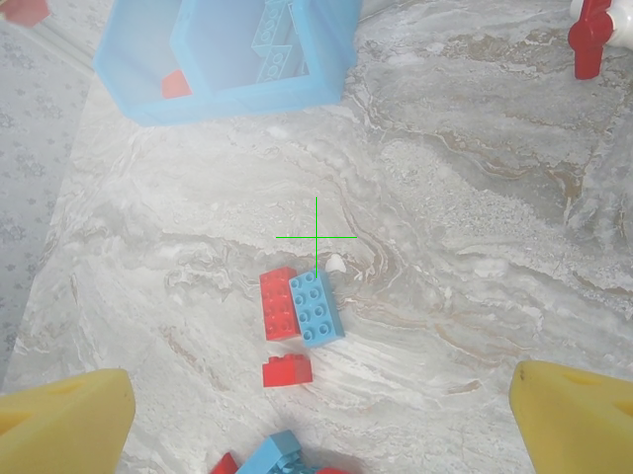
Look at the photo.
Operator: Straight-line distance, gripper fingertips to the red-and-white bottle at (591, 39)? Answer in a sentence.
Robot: The separation between the fingertips and the red-and-white bottle at (591, 39) measures 31.8 cm.
